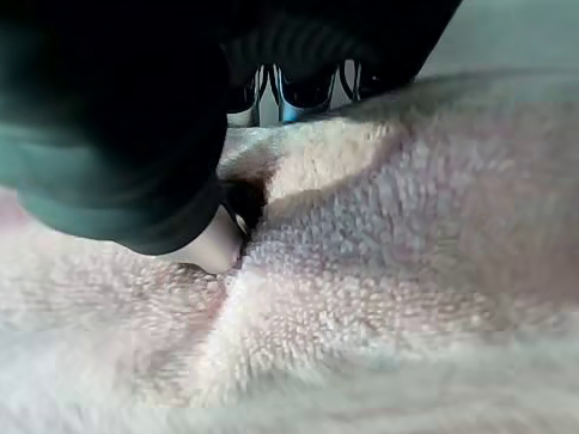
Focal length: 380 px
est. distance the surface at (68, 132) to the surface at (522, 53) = 19.4 cm
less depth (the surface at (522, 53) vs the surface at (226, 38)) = the surface at (226, 38)
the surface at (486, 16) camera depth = 18.6 cm
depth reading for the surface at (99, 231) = 8.3 cm
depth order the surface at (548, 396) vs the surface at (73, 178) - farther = the surface at (548, 396)
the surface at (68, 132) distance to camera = 6.1 cm
